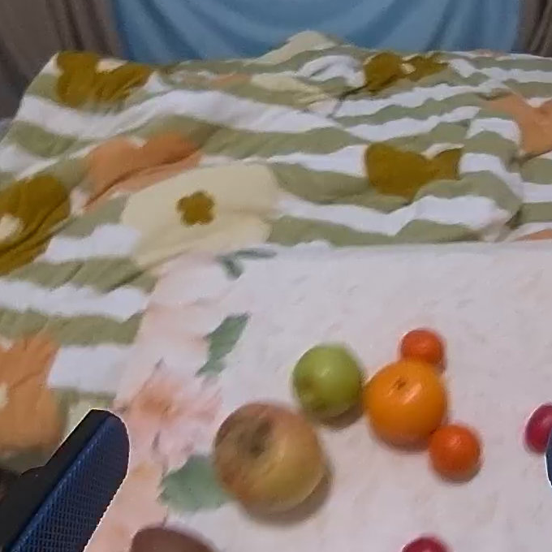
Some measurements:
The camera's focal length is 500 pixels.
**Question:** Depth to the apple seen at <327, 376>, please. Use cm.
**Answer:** 34.1

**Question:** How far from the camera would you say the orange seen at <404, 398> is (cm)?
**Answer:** 32.2

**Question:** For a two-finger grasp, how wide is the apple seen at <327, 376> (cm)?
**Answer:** 5.0

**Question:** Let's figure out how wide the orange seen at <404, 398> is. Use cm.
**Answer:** 5.5

